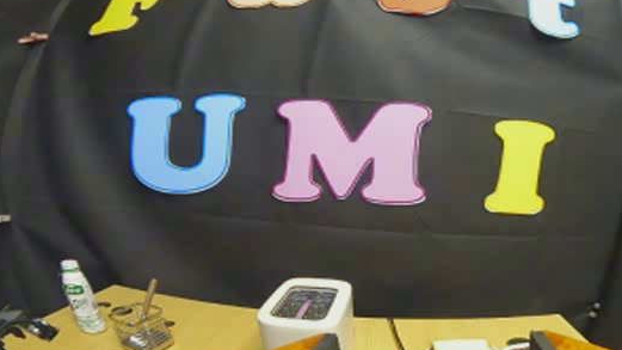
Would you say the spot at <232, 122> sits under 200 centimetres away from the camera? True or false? True.
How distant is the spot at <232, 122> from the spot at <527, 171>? 78.0 centimetres.
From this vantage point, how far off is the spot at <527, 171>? 76.7 centimetres.
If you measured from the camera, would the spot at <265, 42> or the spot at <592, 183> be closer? The spot at <592, 183>.
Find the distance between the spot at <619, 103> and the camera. 69.9 centimetres.
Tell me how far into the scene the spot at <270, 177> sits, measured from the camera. 92.4 centimetres.
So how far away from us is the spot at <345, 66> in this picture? 87.1 centimetres.
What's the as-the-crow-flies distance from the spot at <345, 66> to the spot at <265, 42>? 25.3 centimetres.
